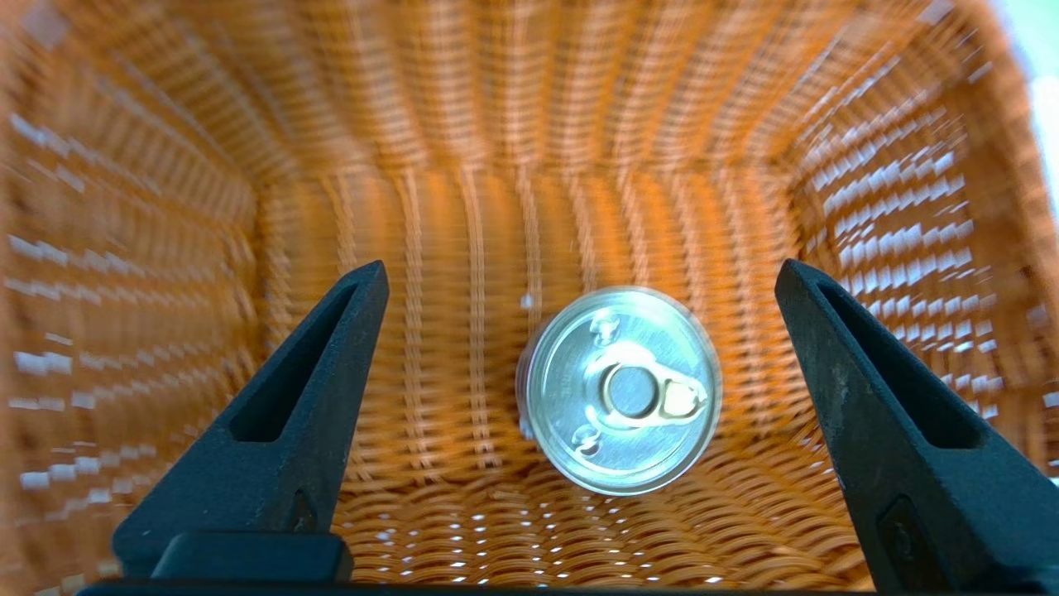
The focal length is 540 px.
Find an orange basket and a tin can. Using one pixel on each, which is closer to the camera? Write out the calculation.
Orange basket: pixel (542, 150), depth ≈ 21.1 cm
Tin can: pixel (619, 369), depth ≈ 17.7 cm
Depths: 17.7 < 21.1
Closer to the camera: tin can
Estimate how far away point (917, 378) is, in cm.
8.6
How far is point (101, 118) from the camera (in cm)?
14.0
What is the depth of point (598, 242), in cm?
22.1
